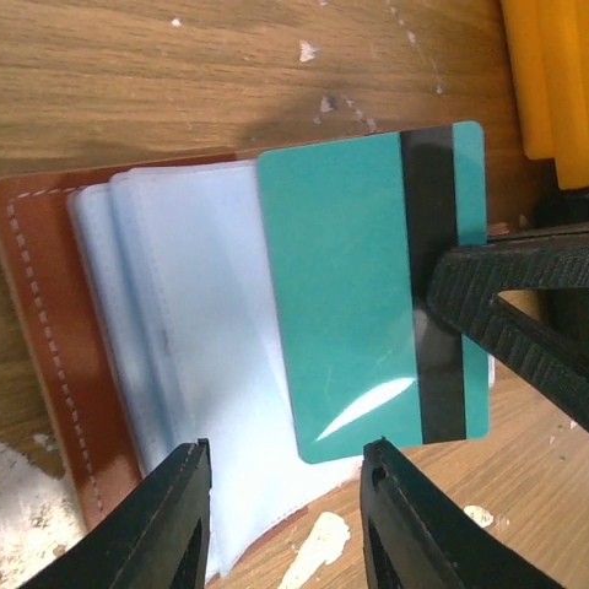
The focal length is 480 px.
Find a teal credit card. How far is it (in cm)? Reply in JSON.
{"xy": [361, 214], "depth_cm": 11.8}
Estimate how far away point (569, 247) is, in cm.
10.5
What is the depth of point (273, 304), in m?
0.12
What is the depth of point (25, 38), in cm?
9.2
